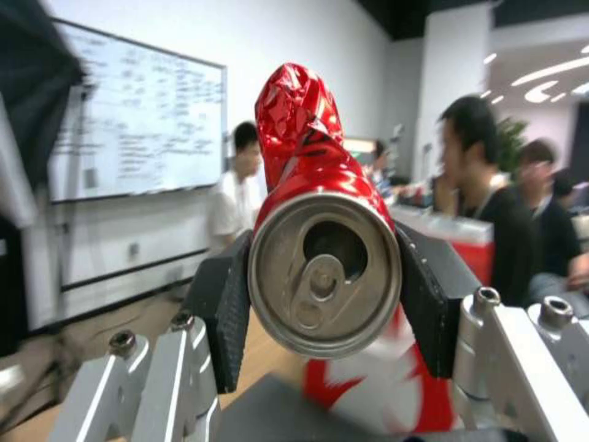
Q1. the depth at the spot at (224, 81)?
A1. 283.3 cm.

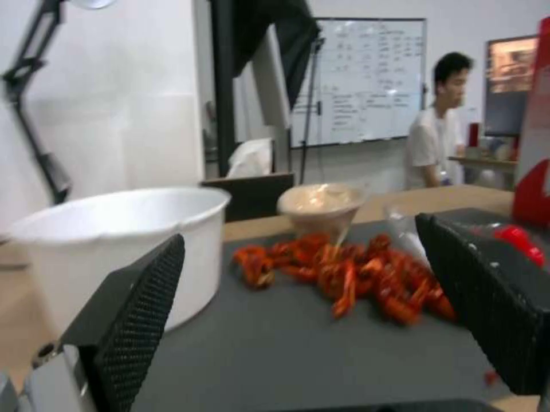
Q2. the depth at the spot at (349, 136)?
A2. 269.3 cm.

